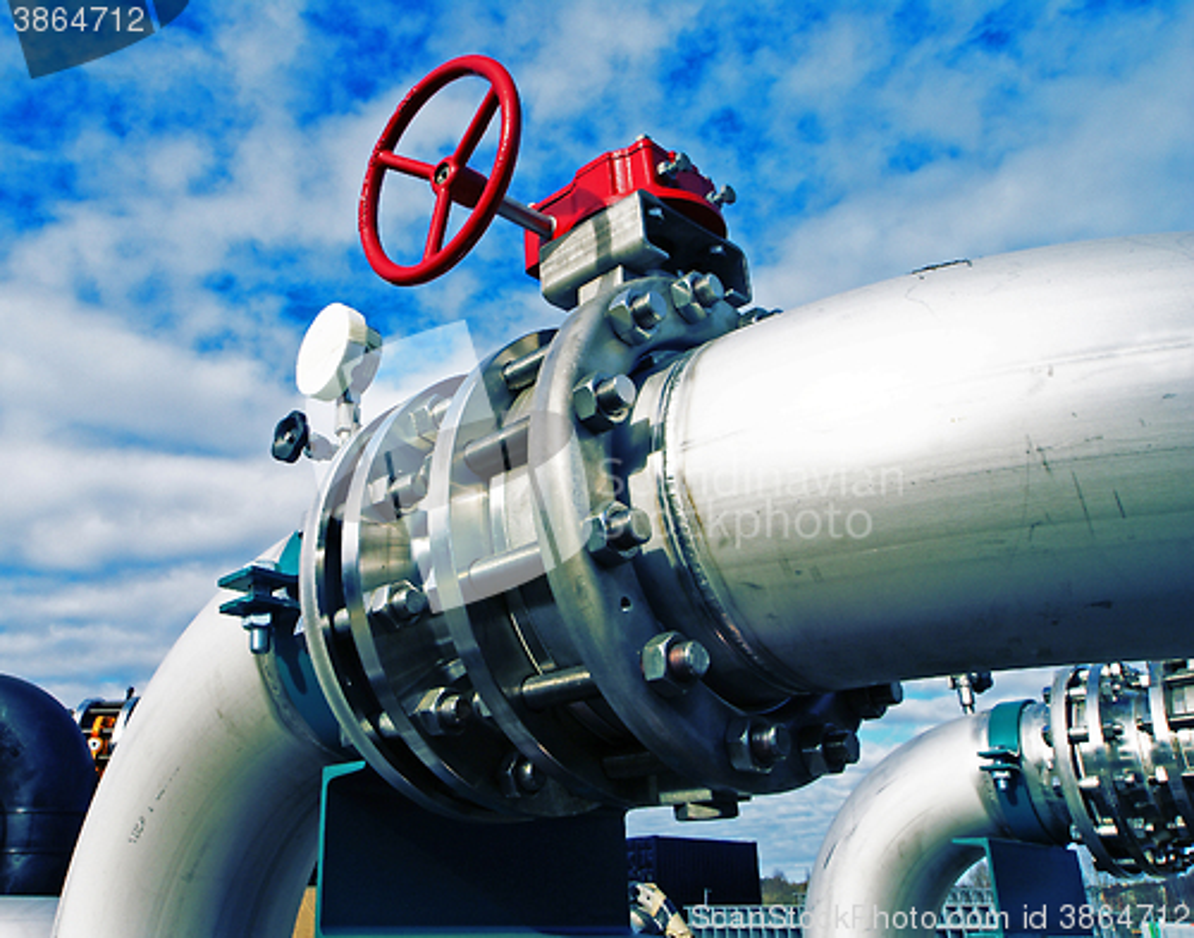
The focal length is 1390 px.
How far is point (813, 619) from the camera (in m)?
1.221
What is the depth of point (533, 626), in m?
1.347
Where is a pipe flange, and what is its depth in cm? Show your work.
Pixel: (505, 585)
Opposite edges: (471, 375), (548, 815)
Size in the image = sqrt((548 - 471)^2 + (815 - 375)^2) = 447 px
Physical size ≈ 43.3 cm
Distance = focal length * physical size / size in the image = 1390 * 43.3 / 447 = 134.6 cm
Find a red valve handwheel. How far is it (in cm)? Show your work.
Pixel: (445, 173)
Opposite edges: (395, 282), (493, 60)
Size in the image = sqrt((493 - 395)^2 + (282 - 60)^2) = 243 px
Physical size ≈ 26.7 cm
Distance = focal length * physical size / size in the image = 1390 * 26.7 / 243 = 152.7 cm
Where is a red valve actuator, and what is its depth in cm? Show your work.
Pixel: (622, 184)
Opposite edges: (538, 211), (705, 177)
Size in the image = sqrt((705 - 538)^2 + (211 - 177)^2) = 170 px
Physical size ≈ 18.9 cm
Distance = focal length * physical size / size in the image = 1390 * 18.9 / 170 = 154.5 cm
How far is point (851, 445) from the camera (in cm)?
118.5
